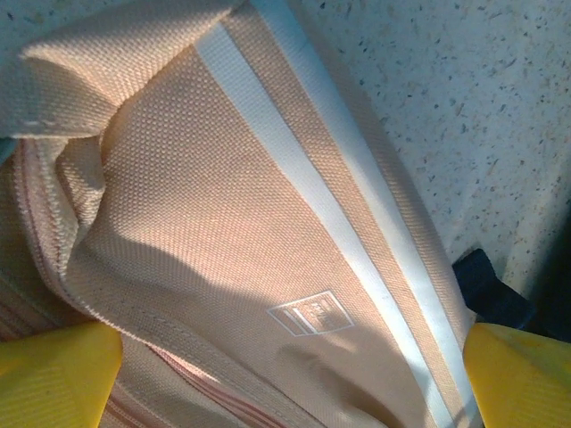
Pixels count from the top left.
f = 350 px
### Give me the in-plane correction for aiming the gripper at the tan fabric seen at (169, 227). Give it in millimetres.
left 33 and up 26

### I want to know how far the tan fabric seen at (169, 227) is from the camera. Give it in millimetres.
95

